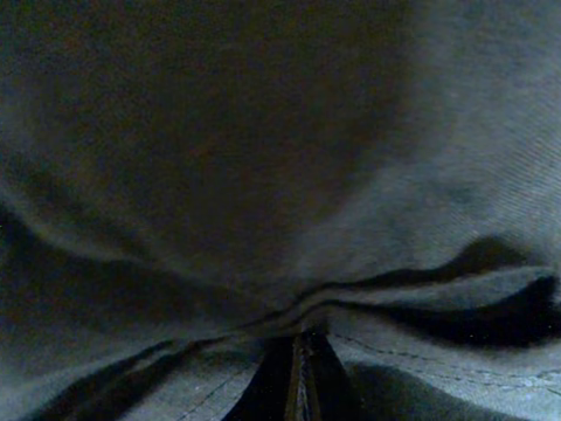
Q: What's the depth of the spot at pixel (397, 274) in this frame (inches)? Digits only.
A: 3.6
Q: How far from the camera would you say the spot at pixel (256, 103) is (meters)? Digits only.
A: 0.079
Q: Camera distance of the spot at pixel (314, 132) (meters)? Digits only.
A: 0.081
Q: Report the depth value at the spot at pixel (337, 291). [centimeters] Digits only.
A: 9.3
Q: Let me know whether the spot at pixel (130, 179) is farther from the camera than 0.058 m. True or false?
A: true
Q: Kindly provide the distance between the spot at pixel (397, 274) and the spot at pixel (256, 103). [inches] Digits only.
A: 2.0
